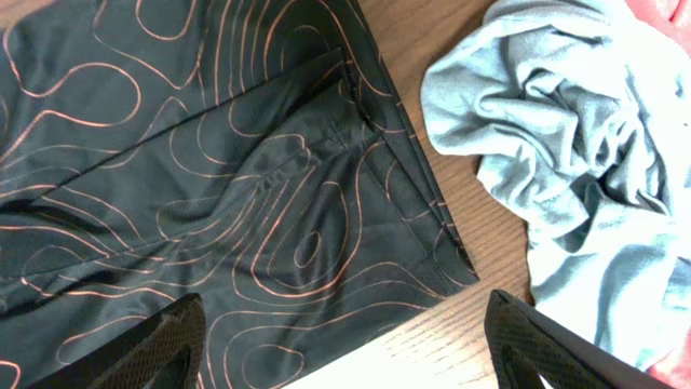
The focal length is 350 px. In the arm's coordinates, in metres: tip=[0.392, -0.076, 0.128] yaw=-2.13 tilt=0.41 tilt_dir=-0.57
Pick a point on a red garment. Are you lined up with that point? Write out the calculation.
Red garment: at (659, 17)
Where the gripper would land: (342, 241)
Gap right in the picture ≈ 0.188 m
Gap up in the picture ≈ 0.137 m
Picture right, in the arm's axes = (cos(yaw), sin(yaw)) = (cos(-2.13), sin(-2.13)) = (-0.531, -0.848)
Picture up, in the arm's axes = (-sin(yaw), cos(yaw)) = (0.848, -0.531)
Move = gap right · picture right + gap up · picture up = 0.188 · (-0.531, -0.848) + 0.137 · (0.848, -0.531) = (0.016, -0.232) m
New position = tip + move = (0.392, -0.076) + (0.016, -0.232) = (0.408, -0.308) m
Distance to move = √(0.016² + (-0.232)²) = 0.233 m
Lined up (within 0.02 m)? 0.233 ≥ 0.02, so no
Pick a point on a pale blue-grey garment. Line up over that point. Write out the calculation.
Pale blue-grey garment: at (555, 95)
Where the gripper would land: (342, 241)
Gap right in the picture ≈ 0.120 m
Gap up in the picture ≈ 0.088 m
Picture right, in the arm's axes = (cos(yaw), sin(yaw)) = (cos(-2.13), sin(-2.13)) = (-0.531, -0.848)
Picture up, in the arm's axes = (-sin(yaw), cos(yaw)) = (0.848, -0.531)
Move = gap right · picture right + gap up · picture up = 0.120 · (-0.531, -0.848) + 0.088 · (0.848, -0.531) = (0.011, -0.148) m
New position = tip + move = (0.392, -0.076) + (0.011, -0.148) = (0.403, -0.224) m
Distance to move = √(0.011² + (-0.148)²) = 0.148 m
Lined up already (within 0.02 m)? 0.148 ≥ 0.02, so no
